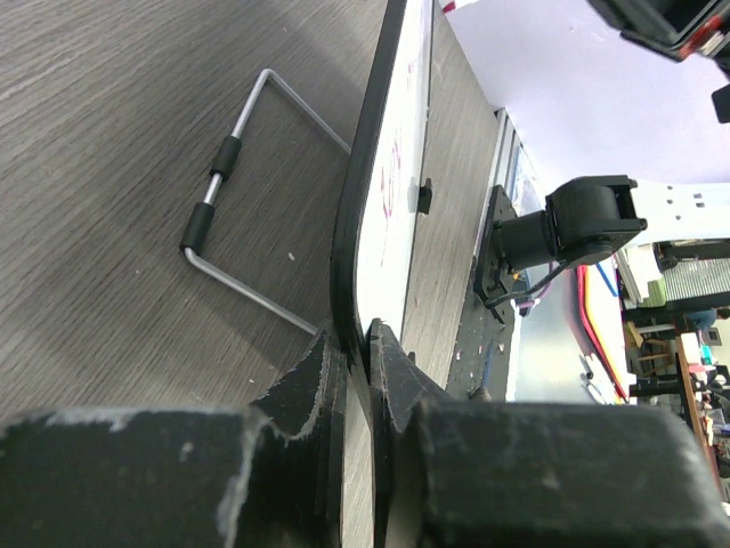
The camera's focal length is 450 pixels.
**what's the gap in depth from the whiteboard at (366,182) to pixel (292,304)
Measure in millimeters.**
156 mm

**distance camera pixel (483,367)
Measure in millimeters.**
444 mm

**I want the depth gap: how far behind pixel (33,97) is pixel (318,90)? Measure in millimeters.**
159 mm

**I'd like to know which is nearer the camera: pixel (311,323) or pixel (7,272).**
pixel (7,272)

**What's the z-distance of pixel (241,30) from the camera? Measure in millimeters.**
286 mm

**Pixel (318,90) and the whiteboard at (366,182): distance? Measure in millimeters.**
260 mm

